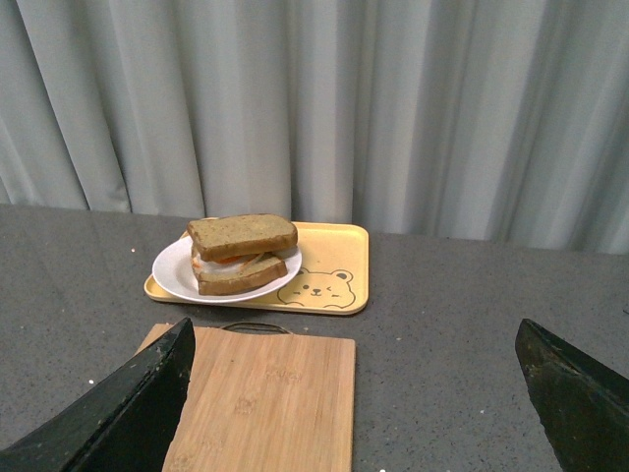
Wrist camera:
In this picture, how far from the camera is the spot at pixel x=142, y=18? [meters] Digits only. 0.539
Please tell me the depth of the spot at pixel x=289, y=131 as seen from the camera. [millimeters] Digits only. 650
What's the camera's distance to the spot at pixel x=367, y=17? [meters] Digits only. 0.556
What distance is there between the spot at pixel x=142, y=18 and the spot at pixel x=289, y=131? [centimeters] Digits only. 26.0
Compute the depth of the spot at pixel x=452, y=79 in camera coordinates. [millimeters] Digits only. 594
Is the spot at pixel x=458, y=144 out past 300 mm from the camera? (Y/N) Y.
